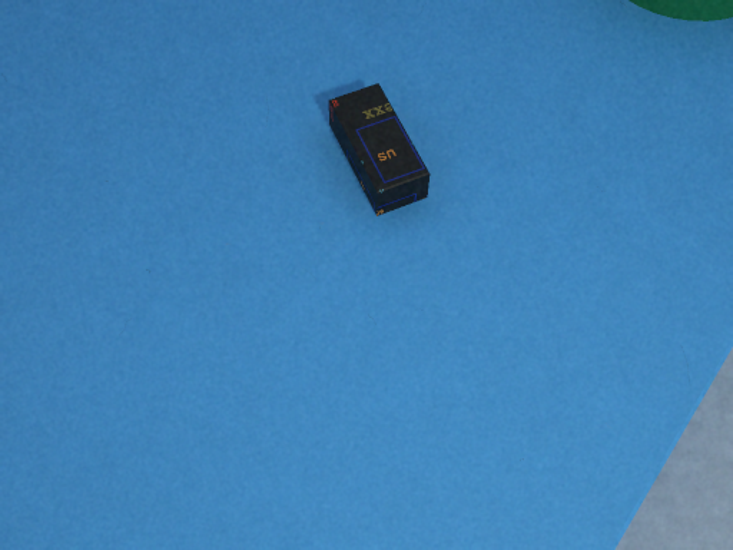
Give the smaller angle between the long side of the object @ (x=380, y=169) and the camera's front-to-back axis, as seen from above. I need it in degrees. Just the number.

24

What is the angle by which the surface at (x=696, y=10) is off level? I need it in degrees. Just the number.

90

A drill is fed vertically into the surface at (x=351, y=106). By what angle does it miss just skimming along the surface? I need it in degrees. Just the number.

90

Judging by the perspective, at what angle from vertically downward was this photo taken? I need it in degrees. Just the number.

28

